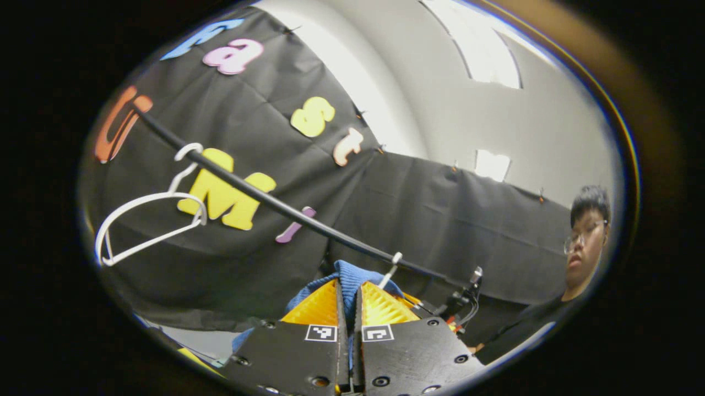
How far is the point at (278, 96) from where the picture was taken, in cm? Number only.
53.5
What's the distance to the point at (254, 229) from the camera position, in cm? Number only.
69.4
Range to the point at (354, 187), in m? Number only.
1.110
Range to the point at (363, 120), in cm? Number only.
95.8
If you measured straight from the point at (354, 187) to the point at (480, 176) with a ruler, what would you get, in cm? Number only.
76.1
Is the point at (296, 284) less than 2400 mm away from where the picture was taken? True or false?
True.
